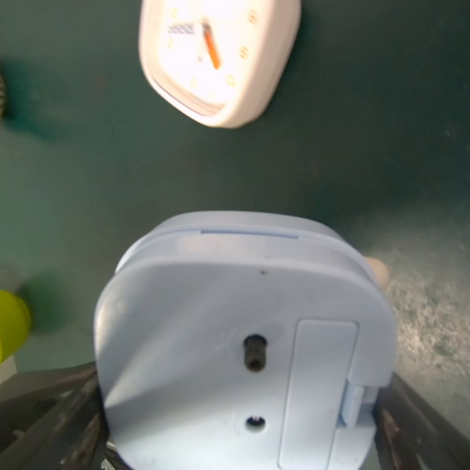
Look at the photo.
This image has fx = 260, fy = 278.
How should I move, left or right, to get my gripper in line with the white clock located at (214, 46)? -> Easy: left.
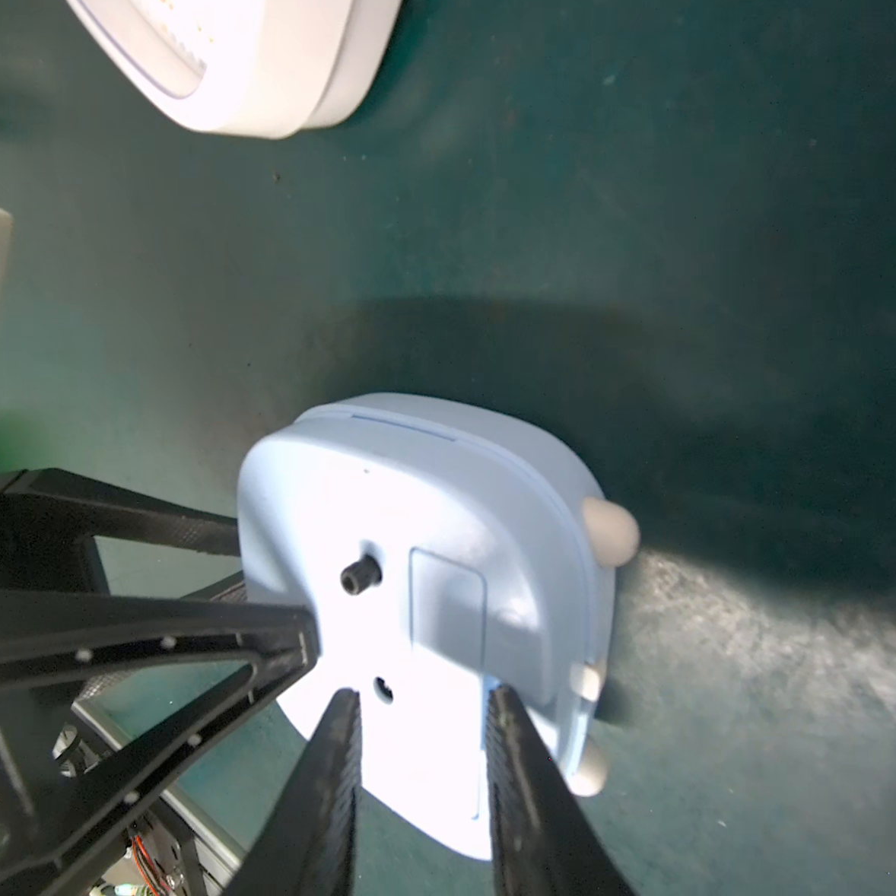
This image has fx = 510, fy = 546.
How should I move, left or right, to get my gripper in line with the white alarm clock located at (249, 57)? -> Easy: left.
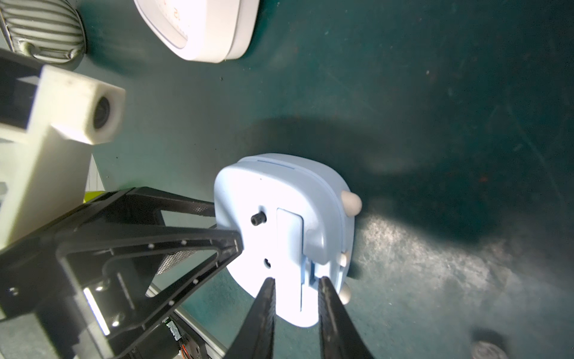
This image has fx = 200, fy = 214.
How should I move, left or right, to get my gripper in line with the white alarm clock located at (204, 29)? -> Easy: left.
